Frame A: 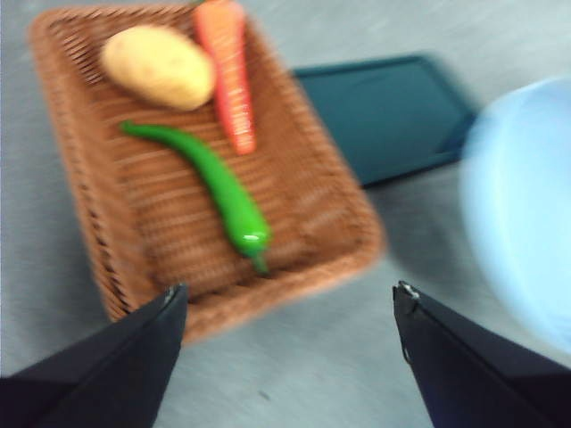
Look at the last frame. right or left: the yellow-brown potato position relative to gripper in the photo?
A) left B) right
A
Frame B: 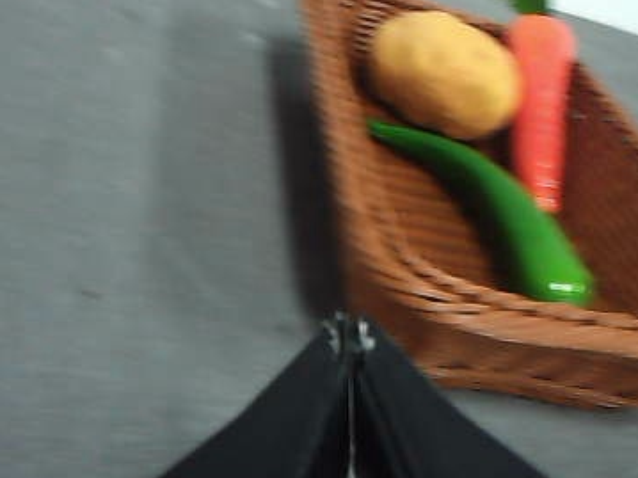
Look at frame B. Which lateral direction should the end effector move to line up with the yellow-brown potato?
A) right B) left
A
